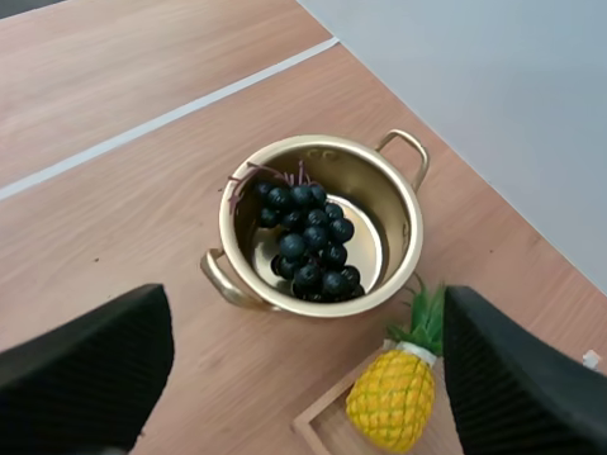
1. Given the pot seen at [375, 195], is the pineapple down or up from it in the picture?
Options: down | up
down
2. Is the pot seen at [375, 195] narrow enough to fit between fingers with a 20 inches opening?
Options: Yes | No
Yes
3. The pot seen at [375, 195] doesn't move. Which direction in the frame, up or down, does the wooden tray seen at [325, 426] have to travel to reach it?
Options: down | up
up
